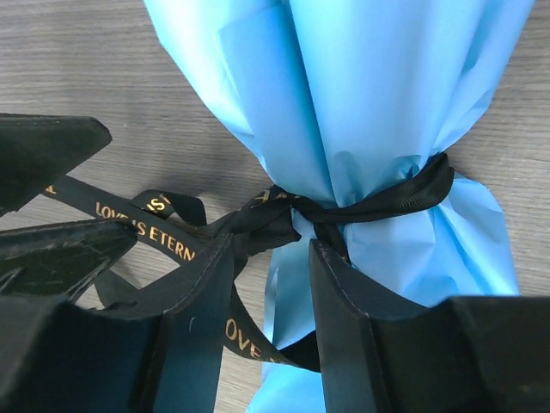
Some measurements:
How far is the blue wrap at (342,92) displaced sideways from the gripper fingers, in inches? right 1.0 inches
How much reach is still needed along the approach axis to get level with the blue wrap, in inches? approx. 0.6 inches
